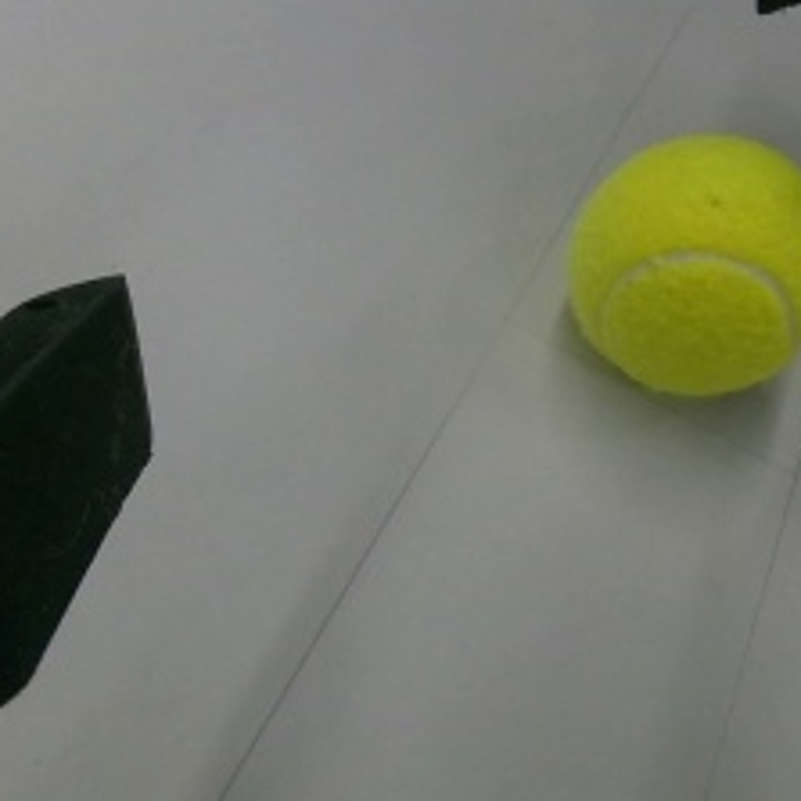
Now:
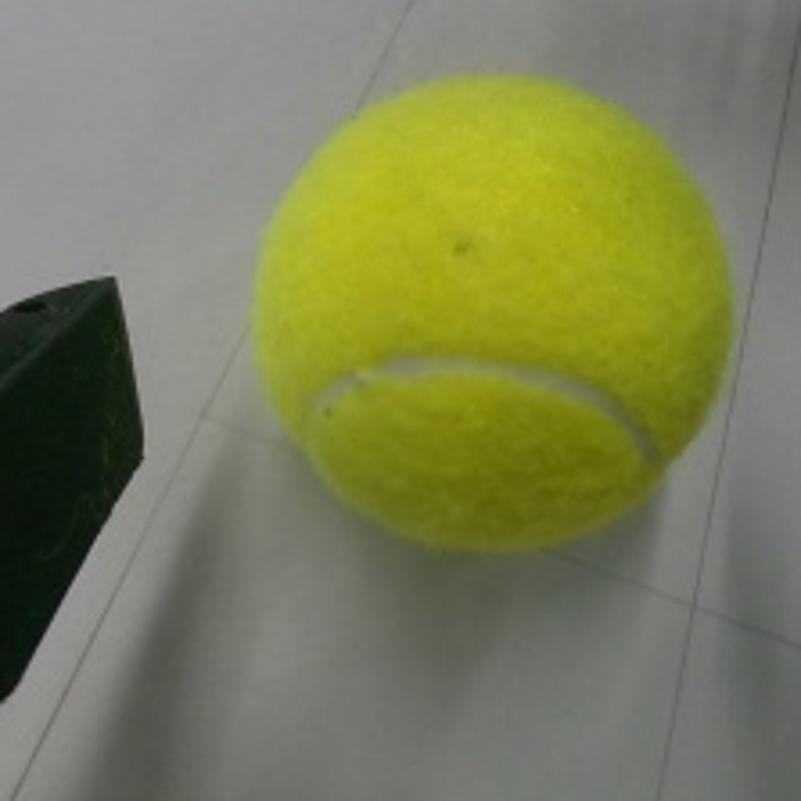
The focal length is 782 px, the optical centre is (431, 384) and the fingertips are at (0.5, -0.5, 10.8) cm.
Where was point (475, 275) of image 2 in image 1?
[721, 215]
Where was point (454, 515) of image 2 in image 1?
[689, 341]
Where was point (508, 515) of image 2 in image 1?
[716, 345]
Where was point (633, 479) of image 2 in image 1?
[783, 338]
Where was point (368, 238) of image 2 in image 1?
[665, 197]
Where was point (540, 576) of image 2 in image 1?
[694, 441]
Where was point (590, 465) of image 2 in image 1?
[765, 319]
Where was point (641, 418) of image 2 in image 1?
[792, 299]
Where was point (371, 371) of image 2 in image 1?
[660, 258]
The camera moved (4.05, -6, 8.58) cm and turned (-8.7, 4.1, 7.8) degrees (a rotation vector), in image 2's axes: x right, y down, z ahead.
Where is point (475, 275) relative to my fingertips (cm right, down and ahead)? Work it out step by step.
In image 1: (721, 215)
Lens distortion: small
With the camera's turn undone = (721, 215) rotated by (8.7, -4.1, -7.8) degrees = (637, 55)
Shift in y = 55 - 275 = -220 px
Pixels from centre = 55 - 384 = -329 px
Depth = (focal length × move down - pixels from centre × move ahead) / shift = (782 × (-6) - (-329) × 8.58) / (-220) = (-4692 - (-2822.82)) / (-220) = -1869.18 / (-220) = 8.5 cm
Right of the camera = (x - centre x) × depth / focal length = (475 - 431) × 8.5 / 782 = 0.5 cm
Down from the camera = (y - centre y) × depth / focal length = (275 - 384) × 8.5 / 782 = -1.2 cm
Offset = (right, down, depth) - fingertips = (0.5, -1.2, 8.5) - (0.5, -0.5, 10.8) = (0.0, -0.7, -2.3) cm
Is that point where the fingertips would close? maybe
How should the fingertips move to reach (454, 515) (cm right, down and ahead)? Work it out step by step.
In image 1: (689, 341)
Lens distortion: small
With the camera's turn undone = (689, 341) rotated by (8.7, -4.1, -7.8) degrees = (617, 191)
Shift in y = 191 - 515 = -324 px
Pixels from centre = 191 - 384 = -193 px
Depth = (focal length × move down - pixels from centre × move ahead) / shift = (782 × (-6) - (-193) × 8.58) / (-324) = (-4692 - (-1655.94)) / (-324) = -3036.06 / (-324) = 9.4 cm
Right of the camera = (x - centre x) × depth / focal length = (454 - 431) × 9.4 / 782 = 0.3 cm
Down from the camera = (y - centre y) × depth / focal length = (515 - 384) × 9.4 / 782 = 1.6 cm
Offset = (right, down, depth) - fingertips = (0.3, 1.6, 9.4) - (0.5, -0.5, 10.8) = (-0.2, 2.1, -1.4) cm
Is that point where the fingertips would close? maybe
